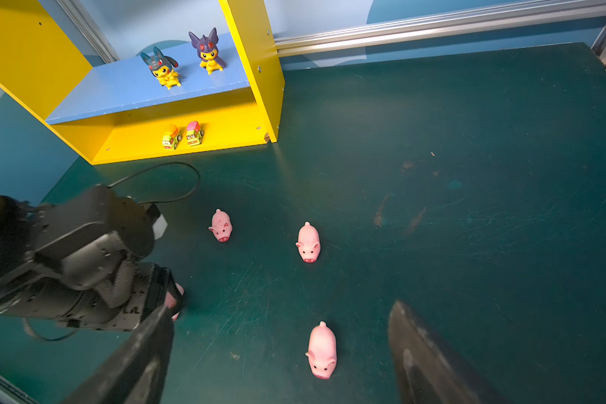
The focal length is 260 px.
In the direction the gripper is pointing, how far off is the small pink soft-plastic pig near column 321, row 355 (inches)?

4.3

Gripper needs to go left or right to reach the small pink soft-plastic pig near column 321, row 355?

right

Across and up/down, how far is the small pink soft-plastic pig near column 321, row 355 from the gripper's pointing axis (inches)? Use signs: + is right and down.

[2.1, 8.2]

